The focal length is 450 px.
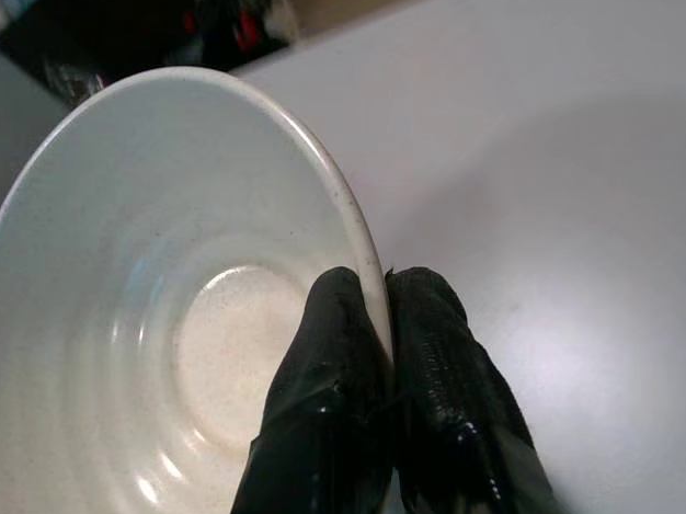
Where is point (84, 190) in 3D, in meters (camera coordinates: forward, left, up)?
(0.152, 0.089, 0.023)

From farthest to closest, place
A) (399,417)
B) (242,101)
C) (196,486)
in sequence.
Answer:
(196,486)
(242,101)
(399,417)

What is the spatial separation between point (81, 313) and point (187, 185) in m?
0.07

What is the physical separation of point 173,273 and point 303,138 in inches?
4.00

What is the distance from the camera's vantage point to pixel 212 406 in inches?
6.10

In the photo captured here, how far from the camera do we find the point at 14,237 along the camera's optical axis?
151mm

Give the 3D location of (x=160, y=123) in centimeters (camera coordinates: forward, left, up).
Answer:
(13.1, 5.5, 4.0)

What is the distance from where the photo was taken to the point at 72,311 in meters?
0.16

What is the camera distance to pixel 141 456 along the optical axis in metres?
0.16

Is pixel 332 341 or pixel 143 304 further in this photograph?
pixel 143 304

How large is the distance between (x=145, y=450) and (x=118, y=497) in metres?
0.01

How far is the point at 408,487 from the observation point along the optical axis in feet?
0.22

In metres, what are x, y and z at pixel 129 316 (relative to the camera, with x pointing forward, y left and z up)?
(0.169, 0.081, -0.023)

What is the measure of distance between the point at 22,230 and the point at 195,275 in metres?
0.06

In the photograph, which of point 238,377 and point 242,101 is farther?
point 238,377

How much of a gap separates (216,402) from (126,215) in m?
0.07

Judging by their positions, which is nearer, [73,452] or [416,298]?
[416,298]

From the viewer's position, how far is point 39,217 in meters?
0.15

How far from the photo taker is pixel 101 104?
5.14 inches

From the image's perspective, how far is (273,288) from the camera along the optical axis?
0.15m

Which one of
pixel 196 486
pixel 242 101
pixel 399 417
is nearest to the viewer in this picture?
pixel 399 417

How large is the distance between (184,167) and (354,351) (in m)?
0.10

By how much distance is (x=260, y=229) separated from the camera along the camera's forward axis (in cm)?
14.4
